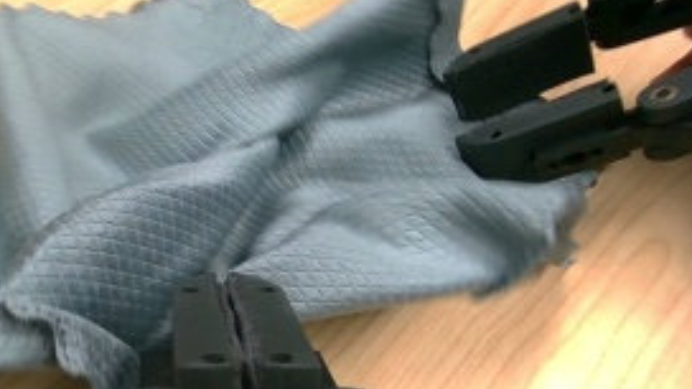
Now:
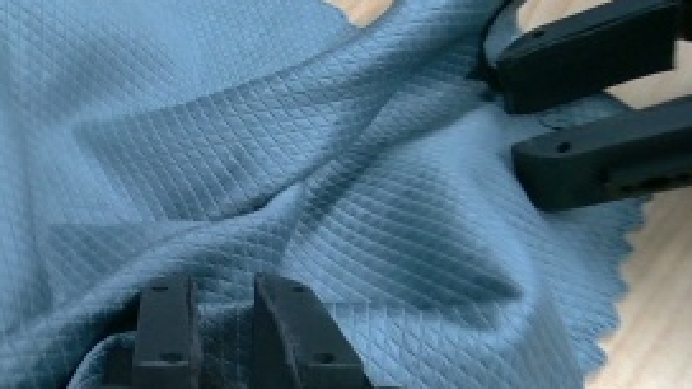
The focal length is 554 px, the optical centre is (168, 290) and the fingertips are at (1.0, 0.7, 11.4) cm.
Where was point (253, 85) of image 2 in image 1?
[225, 68]
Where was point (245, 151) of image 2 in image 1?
[225, 121]
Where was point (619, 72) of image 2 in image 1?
[546, 78]
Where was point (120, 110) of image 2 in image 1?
[123, 118]
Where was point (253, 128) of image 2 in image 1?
[229, 103]
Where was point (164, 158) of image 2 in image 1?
[160, 139]
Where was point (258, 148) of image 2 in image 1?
[235, 117]
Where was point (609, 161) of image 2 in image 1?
[536, 144]
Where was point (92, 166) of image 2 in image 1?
[104, 160]
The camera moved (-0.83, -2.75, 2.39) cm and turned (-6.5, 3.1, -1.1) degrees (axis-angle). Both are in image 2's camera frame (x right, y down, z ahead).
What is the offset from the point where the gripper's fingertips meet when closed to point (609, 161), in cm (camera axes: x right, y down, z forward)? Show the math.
Same point in image 1: (536, 144)
Lens distortion: small
Corrected for the turn = (536, 144) rotated by (6.5, -3.1, 1.1) degrees = (510, 88)
Shift in x = 510 - 609 = -99 px
Pixels from centre = 510 - 168 = 342 px
Depth = (focal length * move right - pixels from centre * move ahead) / shift = (554 * (-0.83) - 342 * 2.39) / (-99) = (-459.82 - 817.38) / (-99) = -1277.2 / (-99) = 12.9 cm
Right of the camera = (x - centre x) * depth / focal length = (609 - 168) * 12.9 / 554 = 10.3 cm
Down from the camera = (y - centre y) * depth / focal length = (161 - 290) * 12.9 / 554 = -3.0 cm
From the fingertips = (right, down, depth) - fingertips = (10.3, -3.0, 12.9) - (1.0, 0.7, 11.4) = (9.3, -3.7, 1.5) cm
Between the fingers? no
